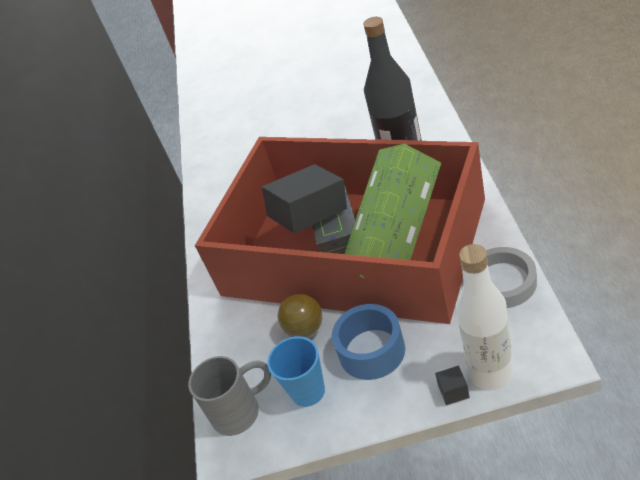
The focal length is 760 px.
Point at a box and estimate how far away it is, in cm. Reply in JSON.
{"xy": [304, 198], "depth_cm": 111.7}
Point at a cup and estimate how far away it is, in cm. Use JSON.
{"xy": [294, 364], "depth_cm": 105.2}
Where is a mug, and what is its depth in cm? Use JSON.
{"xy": [234, 403], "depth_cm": 99.6}
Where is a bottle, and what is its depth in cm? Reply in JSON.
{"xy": [483, 323], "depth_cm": 89.3}
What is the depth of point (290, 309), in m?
1.085
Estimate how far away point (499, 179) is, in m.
2.623
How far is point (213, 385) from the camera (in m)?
1.057
